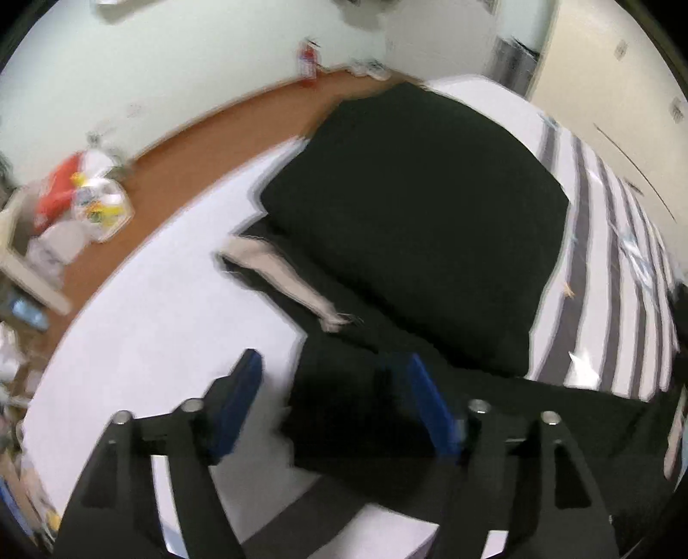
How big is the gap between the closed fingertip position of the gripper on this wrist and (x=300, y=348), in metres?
0.054

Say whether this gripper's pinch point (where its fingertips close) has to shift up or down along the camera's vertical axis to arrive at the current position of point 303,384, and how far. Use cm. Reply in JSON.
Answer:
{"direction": "down", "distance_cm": 3.1}

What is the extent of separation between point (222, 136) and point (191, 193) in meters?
0.443

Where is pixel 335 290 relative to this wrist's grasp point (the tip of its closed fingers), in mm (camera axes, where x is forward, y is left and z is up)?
(52, 1, 29)

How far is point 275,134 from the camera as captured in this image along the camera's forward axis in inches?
44.55

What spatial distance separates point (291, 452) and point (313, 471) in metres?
0.020

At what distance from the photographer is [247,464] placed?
0.144m

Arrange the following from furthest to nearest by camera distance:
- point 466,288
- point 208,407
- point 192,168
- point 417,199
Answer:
point 192,168, point 417,199, point 466,288, point 208,407

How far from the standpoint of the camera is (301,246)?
0.646ft

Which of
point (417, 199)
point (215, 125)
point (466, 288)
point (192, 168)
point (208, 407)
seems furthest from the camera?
point (215, 125)

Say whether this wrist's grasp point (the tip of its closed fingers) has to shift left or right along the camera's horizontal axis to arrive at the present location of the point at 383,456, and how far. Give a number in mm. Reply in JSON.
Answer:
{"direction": "right", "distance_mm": 29}

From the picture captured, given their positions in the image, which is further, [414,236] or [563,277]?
[563,277]

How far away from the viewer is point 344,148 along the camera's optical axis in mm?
199

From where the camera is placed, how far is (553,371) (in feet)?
0.541

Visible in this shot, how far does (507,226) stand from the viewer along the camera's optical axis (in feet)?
0.484

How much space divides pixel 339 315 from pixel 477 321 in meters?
0.087

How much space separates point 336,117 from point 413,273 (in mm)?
178

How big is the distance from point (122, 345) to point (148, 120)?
1.378 meters

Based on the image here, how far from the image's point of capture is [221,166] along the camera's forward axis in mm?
1016

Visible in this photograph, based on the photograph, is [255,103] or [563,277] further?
[255,103]

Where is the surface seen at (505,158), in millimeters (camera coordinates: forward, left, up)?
(168, -139, 103)

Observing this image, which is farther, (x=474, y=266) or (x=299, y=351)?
(x=299, y=351)

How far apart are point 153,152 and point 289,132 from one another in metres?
0.779

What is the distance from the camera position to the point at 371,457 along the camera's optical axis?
0.449 ft

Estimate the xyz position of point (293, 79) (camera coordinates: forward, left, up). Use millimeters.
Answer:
(1391, 292, 1388)

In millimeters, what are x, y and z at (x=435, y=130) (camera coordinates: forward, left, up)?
(186, -83, 129)

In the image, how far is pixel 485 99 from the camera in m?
0.420
